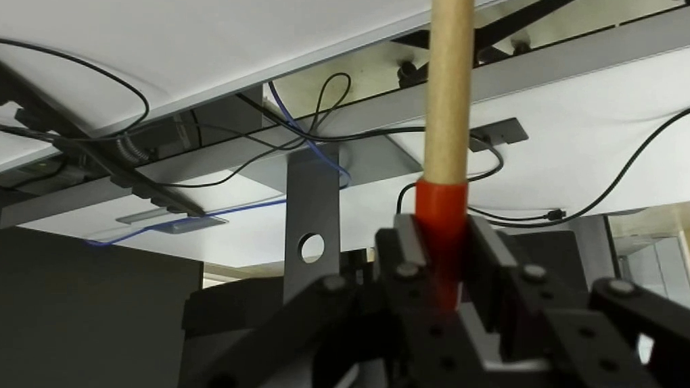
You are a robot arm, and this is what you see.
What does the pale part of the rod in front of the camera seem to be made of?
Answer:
Wood, by the look of it
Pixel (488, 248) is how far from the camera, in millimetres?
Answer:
145
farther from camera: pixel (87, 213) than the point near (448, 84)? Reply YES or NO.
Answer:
YES.
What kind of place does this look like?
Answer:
An office-like area with white desks
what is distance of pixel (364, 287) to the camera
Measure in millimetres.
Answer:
130
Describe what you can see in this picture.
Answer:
The view is tilted, showing white desk-like surfaces with grey edges and several loose black and blue cables. A rod with a pale section and a red section stands out in front, near the dark gripper parts at the bottom. Dark panels and a grey metal piece with a round hole are also visible.
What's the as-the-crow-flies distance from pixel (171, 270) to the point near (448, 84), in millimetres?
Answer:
1343
